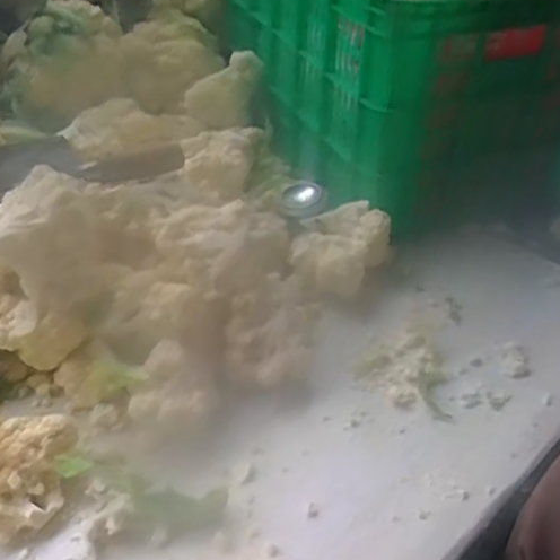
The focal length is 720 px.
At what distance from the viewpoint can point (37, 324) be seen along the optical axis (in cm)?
64.3

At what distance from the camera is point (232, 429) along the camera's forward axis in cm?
65.0

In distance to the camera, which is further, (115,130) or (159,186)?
(115,130)

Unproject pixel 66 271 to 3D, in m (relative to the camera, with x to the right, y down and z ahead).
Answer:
(-0.190, -0.008, 0.648)

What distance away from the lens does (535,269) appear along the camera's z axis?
2.828 feet

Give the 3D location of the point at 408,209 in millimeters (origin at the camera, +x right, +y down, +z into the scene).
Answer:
(157, -86, 869)

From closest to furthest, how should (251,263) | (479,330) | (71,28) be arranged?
(251,263)
(479,330)
(71,28)

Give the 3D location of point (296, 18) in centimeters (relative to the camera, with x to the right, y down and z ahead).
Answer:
(2.1, -33.2, 90.7)

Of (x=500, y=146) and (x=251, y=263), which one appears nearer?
(x=251, y=263)

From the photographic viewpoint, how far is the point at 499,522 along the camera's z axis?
0.58 metres

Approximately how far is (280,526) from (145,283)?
0.822ft

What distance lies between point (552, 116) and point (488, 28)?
0.634 ft

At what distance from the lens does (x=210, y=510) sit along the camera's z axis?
1.941 feet

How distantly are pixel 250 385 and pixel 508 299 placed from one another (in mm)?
318

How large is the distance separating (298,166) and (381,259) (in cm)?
25.2

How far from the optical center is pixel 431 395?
68.1cm

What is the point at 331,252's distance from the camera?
0.77m

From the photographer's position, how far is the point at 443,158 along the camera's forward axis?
842 mm

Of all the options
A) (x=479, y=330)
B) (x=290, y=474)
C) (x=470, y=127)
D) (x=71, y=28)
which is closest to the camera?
(x=290, y=474)

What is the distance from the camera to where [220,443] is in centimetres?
63.9

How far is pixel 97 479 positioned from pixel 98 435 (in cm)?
7.5

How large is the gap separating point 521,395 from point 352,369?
0.538 feet

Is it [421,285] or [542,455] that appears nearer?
[542,455]
